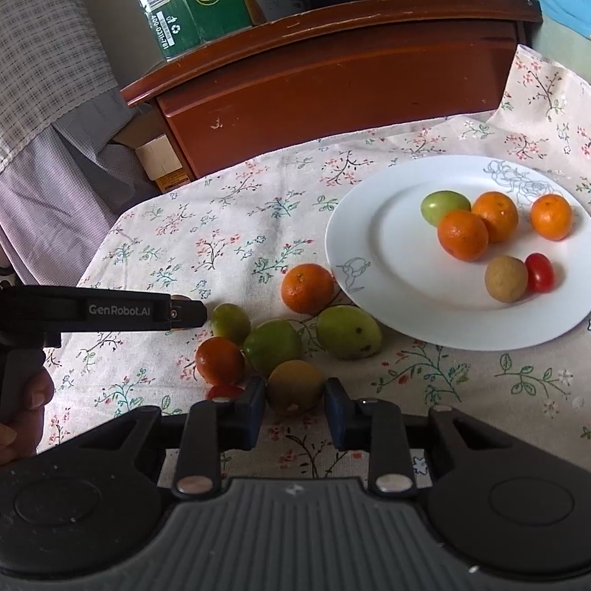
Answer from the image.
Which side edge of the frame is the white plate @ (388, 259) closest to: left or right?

Right.

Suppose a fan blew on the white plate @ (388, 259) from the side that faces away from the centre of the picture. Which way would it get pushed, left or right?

Left.

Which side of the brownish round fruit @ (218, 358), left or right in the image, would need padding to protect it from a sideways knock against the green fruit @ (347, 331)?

Right.

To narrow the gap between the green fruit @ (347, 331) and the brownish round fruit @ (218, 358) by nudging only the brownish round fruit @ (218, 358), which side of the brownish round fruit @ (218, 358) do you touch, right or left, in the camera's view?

Left.

